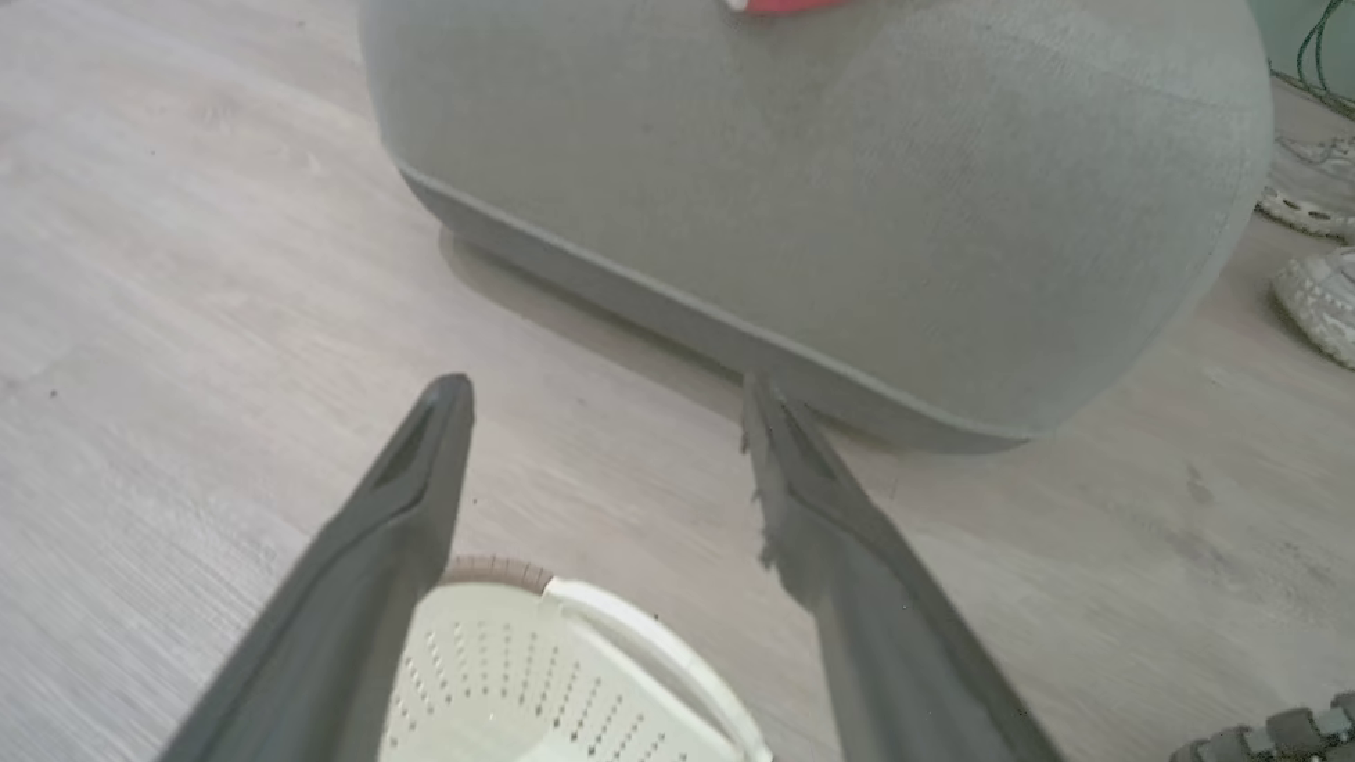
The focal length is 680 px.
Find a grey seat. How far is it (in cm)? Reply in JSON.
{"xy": [811, 179], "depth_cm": 39.6}
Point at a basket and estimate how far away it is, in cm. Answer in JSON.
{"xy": [577, 719], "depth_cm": 37.6}
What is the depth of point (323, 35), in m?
0.936
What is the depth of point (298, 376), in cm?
56.0
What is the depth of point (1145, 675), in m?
0.476
